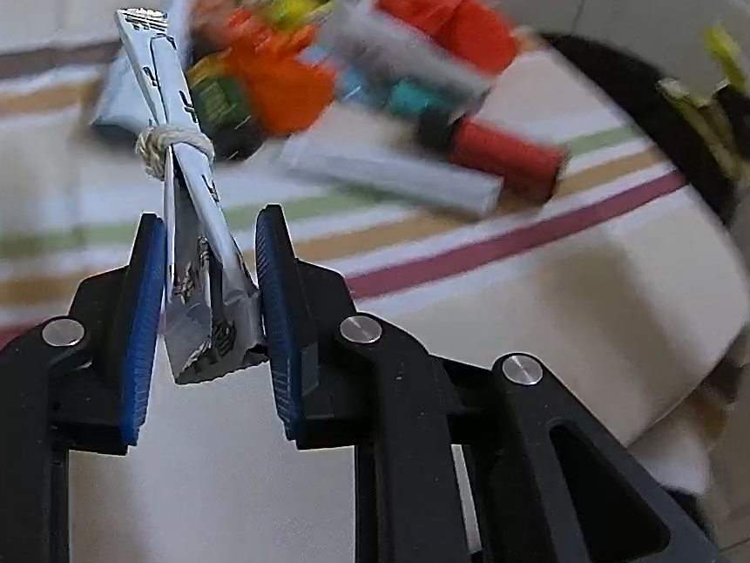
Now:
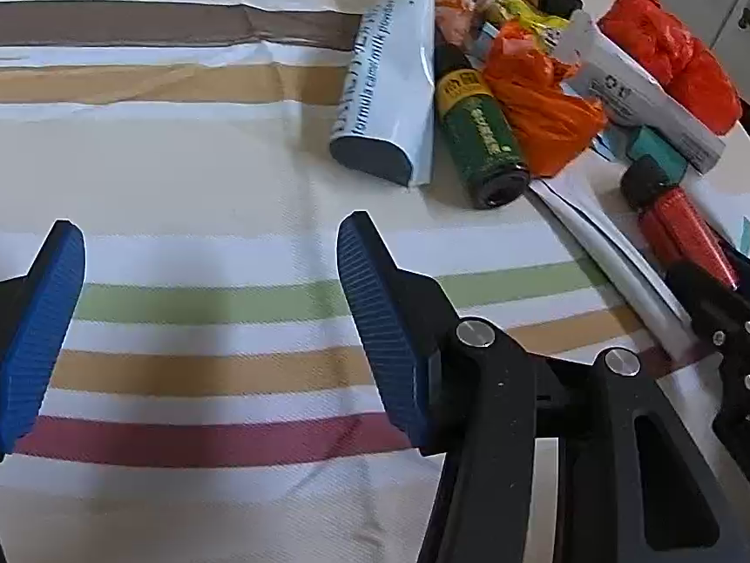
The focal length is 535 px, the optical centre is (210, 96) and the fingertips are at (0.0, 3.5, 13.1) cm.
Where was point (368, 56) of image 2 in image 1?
[119, 65]
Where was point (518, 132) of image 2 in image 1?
[256, 99]
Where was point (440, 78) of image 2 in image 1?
[189, 69]
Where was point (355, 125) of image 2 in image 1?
[99, 116]
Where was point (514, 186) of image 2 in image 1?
[248, 140]
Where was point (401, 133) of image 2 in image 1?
[137, 116]
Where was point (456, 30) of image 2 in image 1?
[214, 29]
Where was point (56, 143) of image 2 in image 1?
out of view
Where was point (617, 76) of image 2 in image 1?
[369, 39]
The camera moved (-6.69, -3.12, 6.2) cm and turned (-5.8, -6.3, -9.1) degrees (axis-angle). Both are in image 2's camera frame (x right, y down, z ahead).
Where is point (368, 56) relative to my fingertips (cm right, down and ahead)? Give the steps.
In image 1: (119, 65)
Lens distortion: small
Corrected for the turn = (119, 65) rotated by (5.8, 6.3, 9.1) degrees = (188, 2)
Parallax in x = 188 - 368 = -180 px
Pixels from centre = 188 - 210 = -22 px
Depth = (focal length · move right - pixels from centre · move ahead) / parallax = (535 · (-6.69) - (-22) · 6.2) / (-180) = (-3579.15 - (-136.4)) / (-180) = -3442.75 / (-180) = 19.1 cm
Right of the camera ≈ 5.8 cm
Down from the camera ≈ -1.5 cm
Offset = (right, down, depth) - fingertips = (5.8, -1.5, 19.1) - (0.0, 3.5, 13.1) = (5.8, -5.0, 6.0) cm
Would the fingertips close on that exact spot? no
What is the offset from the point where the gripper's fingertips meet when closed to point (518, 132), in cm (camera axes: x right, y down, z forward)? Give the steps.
In image 1: (256, 99)
Lens distortion: too large to triangulate
Estimated depth ≈ 17.4 cm
Right of the camera ≈ 11.4 cm
Down from the camera ≈ 1.3 cm
Offset = (right, down, depth) - fingertips = (11.4, 1.3, 17.4) - (0.0, 3.5, 13.1) = (11.4, -2.2, 4.3) cm
Would the fingertips close on that exact spot? no
